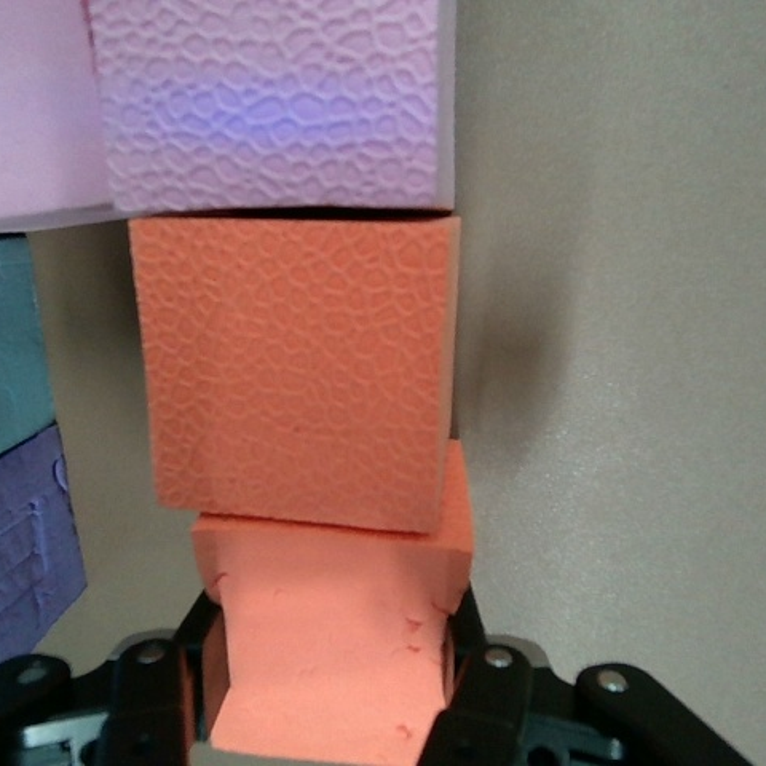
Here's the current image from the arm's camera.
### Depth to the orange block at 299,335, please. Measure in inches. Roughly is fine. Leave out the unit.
4

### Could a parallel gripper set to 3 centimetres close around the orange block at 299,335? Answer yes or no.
no

